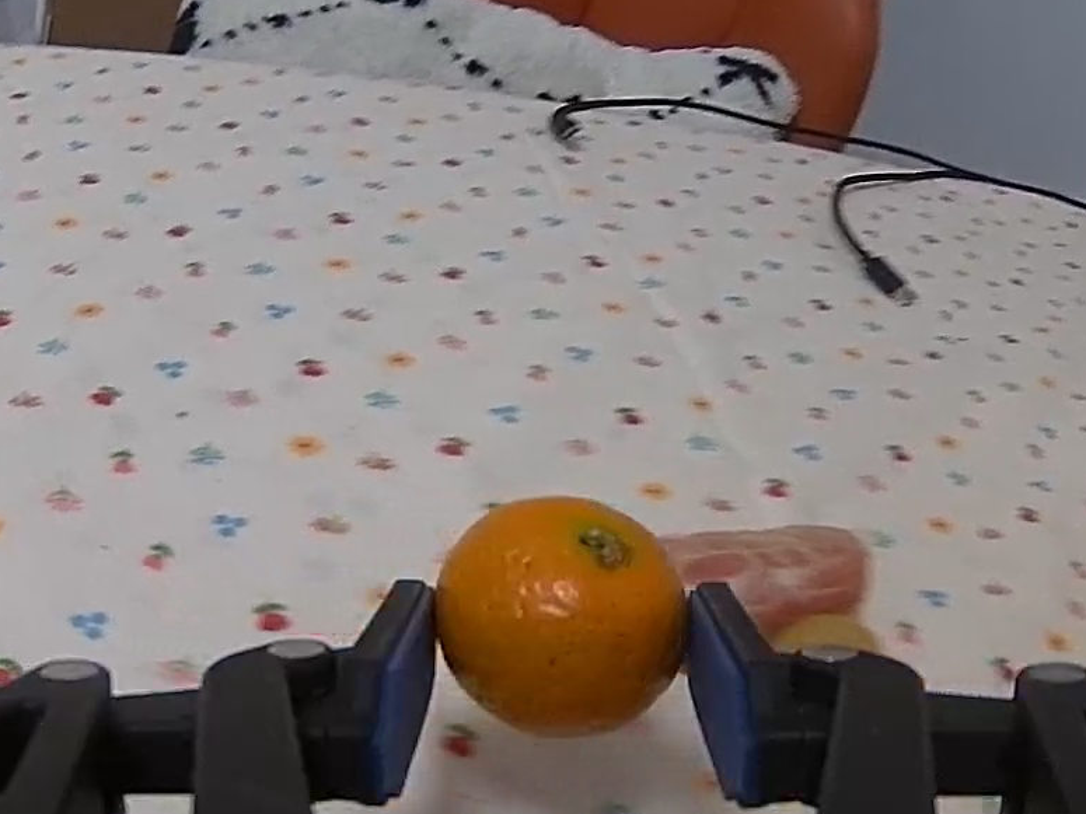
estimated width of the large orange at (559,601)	0.034 m
